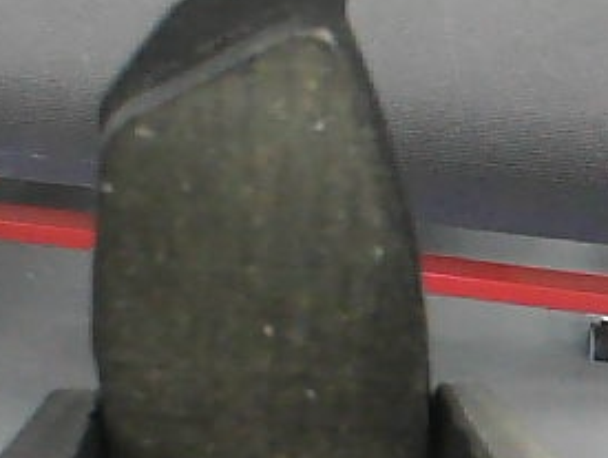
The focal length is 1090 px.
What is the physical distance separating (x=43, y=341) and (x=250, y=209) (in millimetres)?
1668

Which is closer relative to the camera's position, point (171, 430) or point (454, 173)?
point (171, 430)

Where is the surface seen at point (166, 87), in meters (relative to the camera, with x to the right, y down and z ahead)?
(-0.013, -0.014, 0.106)

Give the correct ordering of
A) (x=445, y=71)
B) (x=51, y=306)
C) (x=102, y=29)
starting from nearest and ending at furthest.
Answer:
(x=445, y=71) → (x=102, y=29) → (x=51, y=306)

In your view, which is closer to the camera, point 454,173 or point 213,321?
point 213,321

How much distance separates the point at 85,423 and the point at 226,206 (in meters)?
0.03

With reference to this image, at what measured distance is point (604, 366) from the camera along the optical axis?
166.6 centimetres

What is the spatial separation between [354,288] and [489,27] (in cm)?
59.2

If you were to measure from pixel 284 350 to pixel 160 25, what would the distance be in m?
0.04

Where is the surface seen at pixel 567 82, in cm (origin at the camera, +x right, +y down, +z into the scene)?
(14.9, -8.3, 62.3)

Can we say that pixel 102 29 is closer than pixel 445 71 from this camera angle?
No

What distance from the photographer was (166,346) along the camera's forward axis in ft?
0.35

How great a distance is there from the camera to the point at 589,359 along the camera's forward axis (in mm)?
1675

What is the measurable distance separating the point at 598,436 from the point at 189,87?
1.55 meters

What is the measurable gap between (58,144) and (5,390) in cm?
107.1

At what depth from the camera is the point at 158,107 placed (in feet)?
0.35

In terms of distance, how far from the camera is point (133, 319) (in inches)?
4.25

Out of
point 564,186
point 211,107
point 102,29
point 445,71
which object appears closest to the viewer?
point 211,107

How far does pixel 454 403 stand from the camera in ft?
0.38

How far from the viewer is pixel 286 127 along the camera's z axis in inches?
4.10

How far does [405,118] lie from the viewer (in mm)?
603

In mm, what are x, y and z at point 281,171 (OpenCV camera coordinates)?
(-2, -6, 105)

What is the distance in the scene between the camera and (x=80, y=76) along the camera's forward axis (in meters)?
0.66
